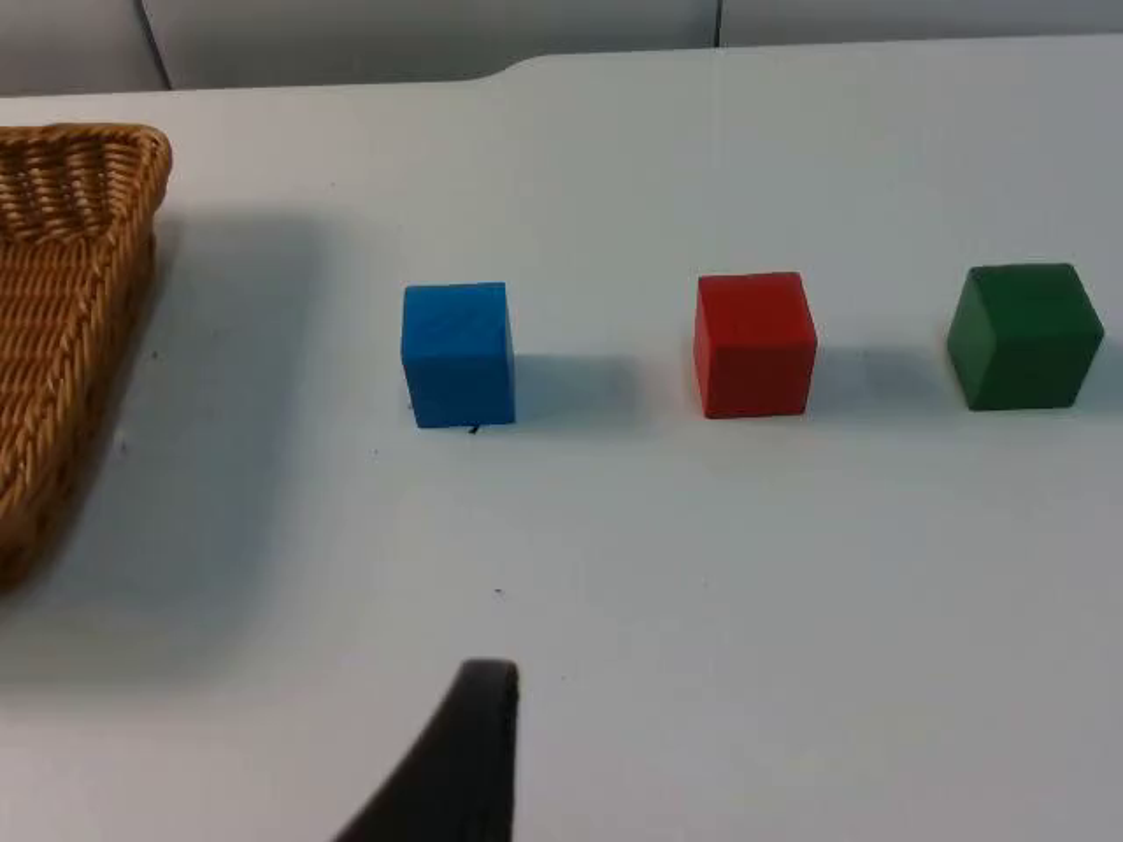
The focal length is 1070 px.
Operator: Hey, how wide's the blue cube at (458, 356)? Give it in centimeters.
Robot: 4.7
